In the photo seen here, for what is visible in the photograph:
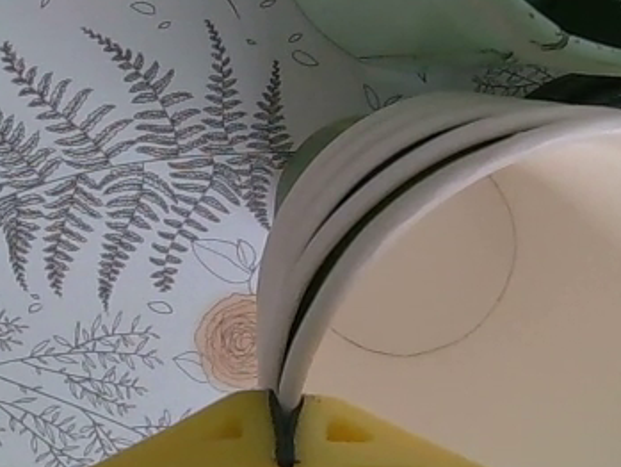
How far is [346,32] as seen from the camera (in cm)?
21.9

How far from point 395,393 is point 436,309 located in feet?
0.071

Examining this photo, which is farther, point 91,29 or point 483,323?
point 91,29

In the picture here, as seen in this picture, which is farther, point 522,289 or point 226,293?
point 226,293

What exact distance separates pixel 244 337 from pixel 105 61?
0.115 m

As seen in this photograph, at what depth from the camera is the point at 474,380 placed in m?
0.162

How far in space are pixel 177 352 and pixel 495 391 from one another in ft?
0.468

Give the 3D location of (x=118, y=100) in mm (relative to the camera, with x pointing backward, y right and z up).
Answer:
(-243, -69, 48)

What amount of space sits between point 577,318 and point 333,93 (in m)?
0.132

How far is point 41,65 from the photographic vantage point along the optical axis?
237 millimetres

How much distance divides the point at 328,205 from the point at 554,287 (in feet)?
0.232

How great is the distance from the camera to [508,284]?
0.532 ft

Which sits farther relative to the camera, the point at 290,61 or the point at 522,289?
the point at 290,61

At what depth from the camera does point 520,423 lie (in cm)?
15.3

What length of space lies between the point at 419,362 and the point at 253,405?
3.37 inches

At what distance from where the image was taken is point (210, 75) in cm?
24.6

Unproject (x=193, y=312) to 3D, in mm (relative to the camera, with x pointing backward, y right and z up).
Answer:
(-264, -45, -30)

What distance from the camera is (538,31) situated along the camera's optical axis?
10.1 cm

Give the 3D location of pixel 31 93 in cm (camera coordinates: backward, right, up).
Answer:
(-23.9, -10.0, 5.0)

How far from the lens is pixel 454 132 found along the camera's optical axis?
96 millimetres

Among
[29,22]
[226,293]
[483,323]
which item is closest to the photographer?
[483,323]

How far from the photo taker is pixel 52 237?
0.825 feet

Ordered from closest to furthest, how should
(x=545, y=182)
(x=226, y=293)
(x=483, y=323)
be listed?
(x=545, y=182) < (x=483, y=323) < (x=226, y=293)
